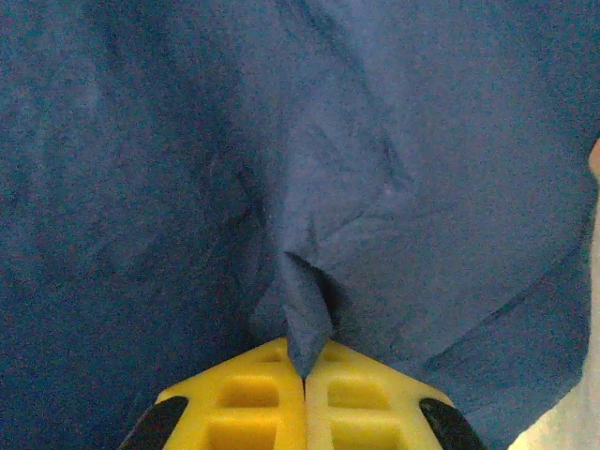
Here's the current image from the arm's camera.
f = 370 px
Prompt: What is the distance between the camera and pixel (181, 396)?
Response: 6.4 cm

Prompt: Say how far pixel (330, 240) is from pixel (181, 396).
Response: 4.5 cm

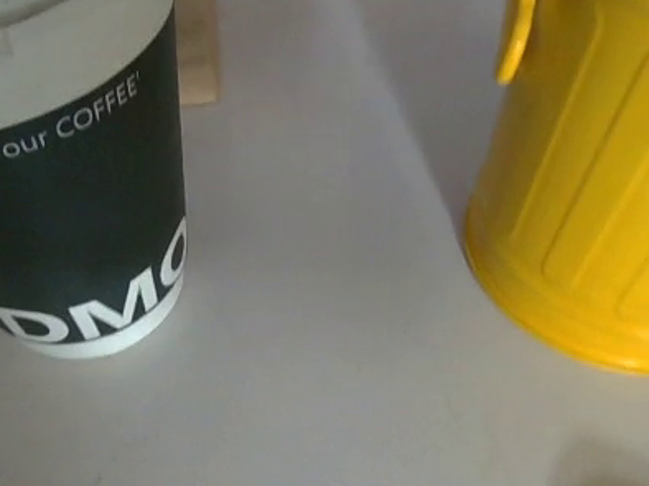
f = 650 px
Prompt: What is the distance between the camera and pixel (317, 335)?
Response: 18.9 cm

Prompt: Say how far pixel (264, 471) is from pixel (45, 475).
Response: 5.7 cm

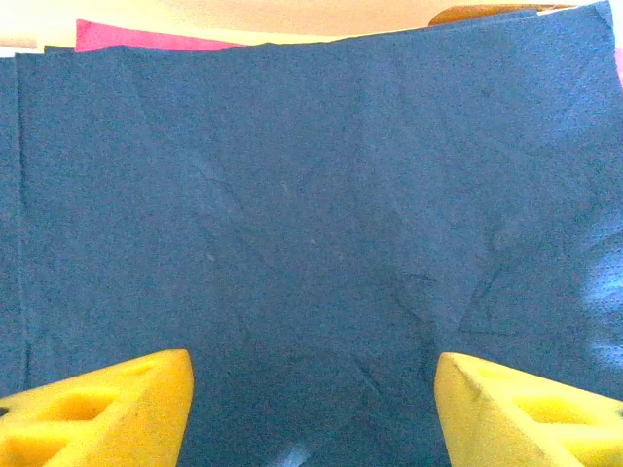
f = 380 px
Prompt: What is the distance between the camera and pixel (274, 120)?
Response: 12.7 cm

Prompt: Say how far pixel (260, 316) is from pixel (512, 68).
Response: 11.7 cm

